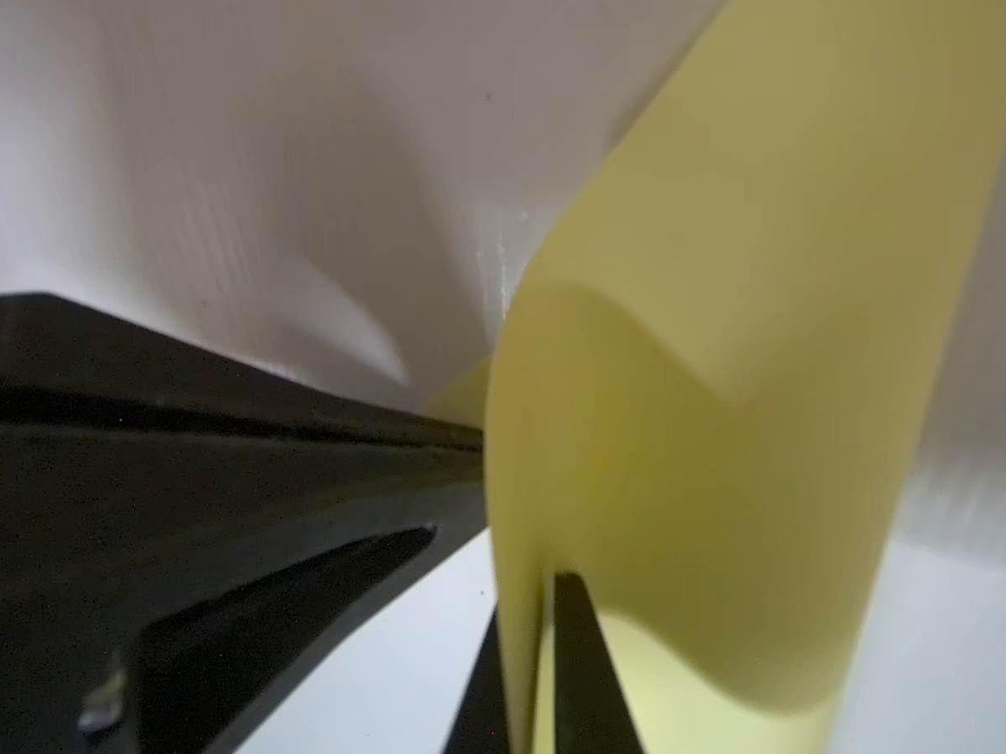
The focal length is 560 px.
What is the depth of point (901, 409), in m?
0.085
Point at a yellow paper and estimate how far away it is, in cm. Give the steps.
Pixel: (725, 333)
Edges: (558, 225), (945, 340)
Size in pixels = √((945 - 558)² + (340 - 225)²) = 404 px
Physical size ≈ 5.7 cm
Depth = focal length × physical size / size in pixels = 560 × 5.7 / 404 = 7.9 cm
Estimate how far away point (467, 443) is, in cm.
10.4
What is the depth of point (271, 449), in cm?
7.9
